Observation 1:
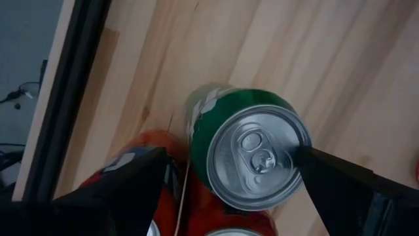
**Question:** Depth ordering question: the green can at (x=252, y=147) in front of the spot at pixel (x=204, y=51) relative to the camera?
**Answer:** Yep

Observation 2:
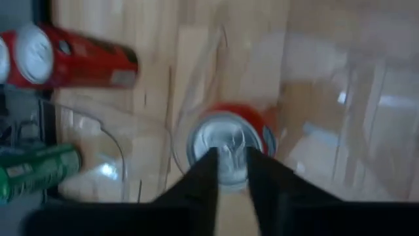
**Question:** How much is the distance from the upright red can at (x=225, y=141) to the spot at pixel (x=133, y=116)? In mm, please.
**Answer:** 225mm

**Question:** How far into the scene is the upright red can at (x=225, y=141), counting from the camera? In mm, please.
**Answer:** 142mm

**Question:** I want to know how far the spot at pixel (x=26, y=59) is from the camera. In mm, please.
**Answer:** 211mm

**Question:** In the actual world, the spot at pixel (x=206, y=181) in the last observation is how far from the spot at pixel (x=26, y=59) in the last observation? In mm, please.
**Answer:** 246mm

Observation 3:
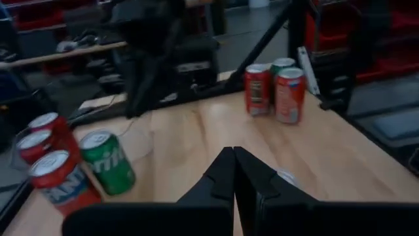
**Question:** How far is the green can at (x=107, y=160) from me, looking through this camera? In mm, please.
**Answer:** 362mm

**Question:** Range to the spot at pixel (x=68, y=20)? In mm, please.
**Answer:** 2686mm

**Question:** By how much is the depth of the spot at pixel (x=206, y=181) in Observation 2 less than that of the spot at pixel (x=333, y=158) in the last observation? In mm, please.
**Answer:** 341mm

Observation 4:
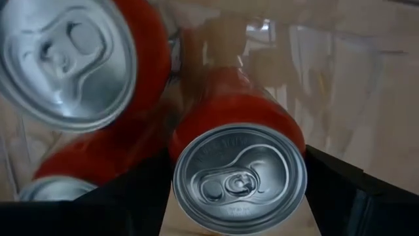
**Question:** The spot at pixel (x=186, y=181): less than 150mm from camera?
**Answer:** Yep

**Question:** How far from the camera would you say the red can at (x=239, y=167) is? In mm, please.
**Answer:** 82mm

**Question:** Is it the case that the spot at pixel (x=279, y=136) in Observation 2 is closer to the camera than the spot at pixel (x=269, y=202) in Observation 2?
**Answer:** Nope

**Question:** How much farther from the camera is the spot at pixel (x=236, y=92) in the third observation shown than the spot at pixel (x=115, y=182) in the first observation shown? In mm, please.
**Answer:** 623mm

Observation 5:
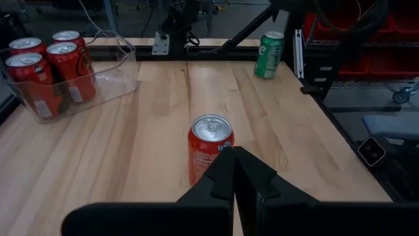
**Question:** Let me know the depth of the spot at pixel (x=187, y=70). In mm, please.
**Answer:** 643mm

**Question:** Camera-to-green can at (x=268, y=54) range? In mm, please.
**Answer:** 583mm

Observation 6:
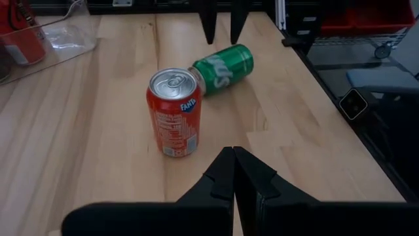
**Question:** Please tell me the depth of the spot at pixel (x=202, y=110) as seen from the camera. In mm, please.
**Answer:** 384mm

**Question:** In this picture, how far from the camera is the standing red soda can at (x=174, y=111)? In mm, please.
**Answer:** 225mm

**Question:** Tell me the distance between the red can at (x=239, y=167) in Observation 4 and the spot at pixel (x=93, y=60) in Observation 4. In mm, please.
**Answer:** 64mm

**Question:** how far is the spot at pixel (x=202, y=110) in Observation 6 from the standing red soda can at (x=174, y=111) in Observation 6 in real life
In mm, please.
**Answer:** 161mm

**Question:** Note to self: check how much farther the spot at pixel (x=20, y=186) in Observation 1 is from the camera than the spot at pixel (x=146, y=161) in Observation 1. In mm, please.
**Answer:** 132mm

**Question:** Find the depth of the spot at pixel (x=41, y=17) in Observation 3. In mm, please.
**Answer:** 3050mm

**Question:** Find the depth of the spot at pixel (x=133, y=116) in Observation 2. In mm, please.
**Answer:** 325mm

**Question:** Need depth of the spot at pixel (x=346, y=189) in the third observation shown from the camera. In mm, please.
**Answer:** 351mm

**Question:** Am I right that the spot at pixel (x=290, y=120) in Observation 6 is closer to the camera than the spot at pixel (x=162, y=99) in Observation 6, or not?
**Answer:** Nope

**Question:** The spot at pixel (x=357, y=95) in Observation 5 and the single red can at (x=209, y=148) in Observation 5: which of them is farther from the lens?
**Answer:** The spot at pixel (x=357, y=95) in Observation 5

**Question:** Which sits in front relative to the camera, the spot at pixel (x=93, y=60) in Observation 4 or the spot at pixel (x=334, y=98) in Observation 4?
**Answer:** The spot at pixel (x=93, y=60) in Observation 4

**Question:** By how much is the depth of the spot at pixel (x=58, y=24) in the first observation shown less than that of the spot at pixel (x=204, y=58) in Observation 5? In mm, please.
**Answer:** 506mm

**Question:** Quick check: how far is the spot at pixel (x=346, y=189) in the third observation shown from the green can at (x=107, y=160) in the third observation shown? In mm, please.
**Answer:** 407mm

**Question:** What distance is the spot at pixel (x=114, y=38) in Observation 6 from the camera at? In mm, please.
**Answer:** 506mm

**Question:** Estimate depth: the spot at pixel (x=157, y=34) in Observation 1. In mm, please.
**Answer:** 201mm

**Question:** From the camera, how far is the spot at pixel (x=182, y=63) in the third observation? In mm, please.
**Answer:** 284mm

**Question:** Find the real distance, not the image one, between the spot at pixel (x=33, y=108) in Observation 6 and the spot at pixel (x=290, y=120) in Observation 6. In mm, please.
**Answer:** 450mm

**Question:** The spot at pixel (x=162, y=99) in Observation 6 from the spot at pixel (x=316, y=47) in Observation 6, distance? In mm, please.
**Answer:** 2353mm

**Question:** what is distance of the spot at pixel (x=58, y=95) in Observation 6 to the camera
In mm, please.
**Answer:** 381mm

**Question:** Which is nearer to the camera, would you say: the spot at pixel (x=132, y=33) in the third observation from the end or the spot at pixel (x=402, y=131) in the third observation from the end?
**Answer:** The spot at pixel (x=132, y=33) in the third observation from the end

